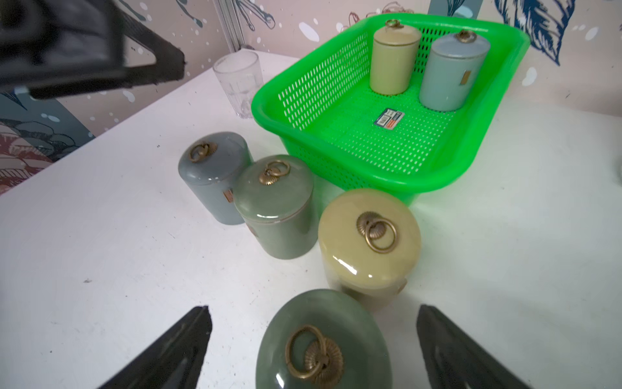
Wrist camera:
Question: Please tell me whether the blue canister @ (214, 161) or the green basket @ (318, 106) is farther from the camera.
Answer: The green basket is the farther one.

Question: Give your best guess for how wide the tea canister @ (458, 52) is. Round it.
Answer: I'd say 0.08m.

